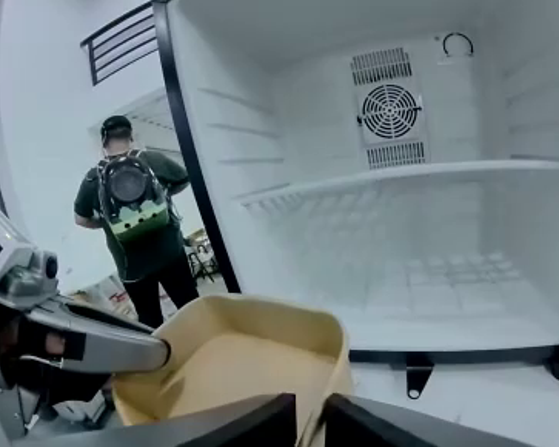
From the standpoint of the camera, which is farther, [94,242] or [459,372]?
[94,242]

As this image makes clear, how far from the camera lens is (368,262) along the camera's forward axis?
1.288ft

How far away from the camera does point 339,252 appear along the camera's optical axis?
413 millimetres

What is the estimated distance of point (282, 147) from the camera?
0.399m

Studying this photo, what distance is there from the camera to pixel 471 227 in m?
0.310

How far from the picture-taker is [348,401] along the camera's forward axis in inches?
3.04

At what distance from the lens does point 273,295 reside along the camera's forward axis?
1.012 feet

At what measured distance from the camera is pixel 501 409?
0.120m

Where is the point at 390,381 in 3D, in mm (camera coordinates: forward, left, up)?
(208, -127, -178)

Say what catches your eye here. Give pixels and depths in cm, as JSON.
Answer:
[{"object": "open mini fridge", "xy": [464, 235], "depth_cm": 31.8}, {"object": "shelf", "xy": [416, 173], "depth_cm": 19.3}]

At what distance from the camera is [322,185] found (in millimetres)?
234

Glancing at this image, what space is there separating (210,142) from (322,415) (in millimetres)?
255

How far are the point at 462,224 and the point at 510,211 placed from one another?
78 millimetres

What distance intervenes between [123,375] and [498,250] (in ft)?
1.664

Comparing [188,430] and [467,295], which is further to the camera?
[467,295]

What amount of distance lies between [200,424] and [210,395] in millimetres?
97

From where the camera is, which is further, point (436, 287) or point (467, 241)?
point (467, 241)

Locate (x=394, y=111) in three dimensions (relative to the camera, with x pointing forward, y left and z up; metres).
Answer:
(0.322, -0.164, 0.173)
